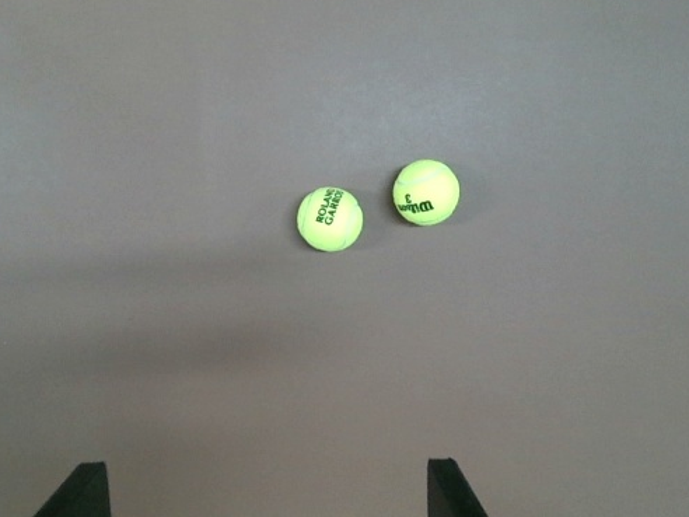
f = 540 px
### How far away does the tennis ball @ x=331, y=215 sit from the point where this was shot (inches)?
21.5 in.

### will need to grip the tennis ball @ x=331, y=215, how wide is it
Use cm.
6.6 cm.

